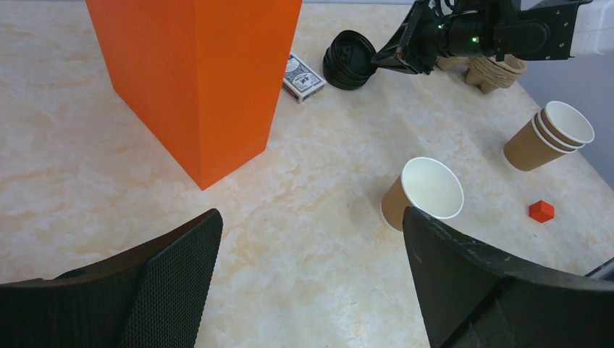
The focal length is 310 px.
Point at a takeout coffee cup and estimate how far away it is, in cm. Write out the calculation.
Pixel: (425, 188)
Opposite edges: (381, 201), (459, 181)
Size in pixels = √((459 − 381)² + (201 − 181)²) = 81 px
Real size ≈ 10.5 cm
Depth = focal length × real size ÷ size in pixels = 310 × 10.5 ÷ 81 = 40.2 cm
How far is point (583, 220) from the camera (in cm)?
57.3
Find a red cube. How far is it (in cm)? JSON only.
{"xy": [540, 209], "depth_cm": 52.5}
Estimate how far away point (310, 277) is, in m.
0.389
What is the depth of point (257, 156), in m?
0.457
